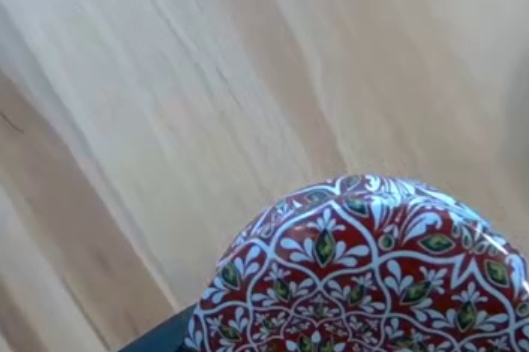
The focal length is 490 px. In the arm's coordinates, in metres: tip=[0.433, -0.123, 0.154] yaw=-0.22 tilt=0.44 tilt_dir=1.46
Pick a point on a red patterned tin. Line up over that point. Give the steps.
Red patterned tin: at (375, 346)
Spot straight below the gripper: (368, 320)
Offset right in the image ≈ -0.001 m
Offset up in the image ≈ -0.001 m
Image right, in the arm's axes = (cos(yaw), sin(yaw)) = (cos(-0.22), sin(-0.22)) = (0.976, -0.218)
Image up, in the arm's axes = (-sin(yaw), cos(yaw)) = (0.218, 0.976)
Move = offset right * image right + offset up * image up = -0.001 * (0.976, -0.218) + (-0.001) * (0.218, 0.976) = (-0.001, -0.001) m
Goal = tip + move = (0.433, -0.123) + (-0.001, -0.001) = (0.432, -0.124) m
Distance to move = sqrt((-0.001)^2 + (-0.001)^2) = 0.001 m
Lined up to begin with (within 0.02 m)? 0.001 < 0.02, so yes
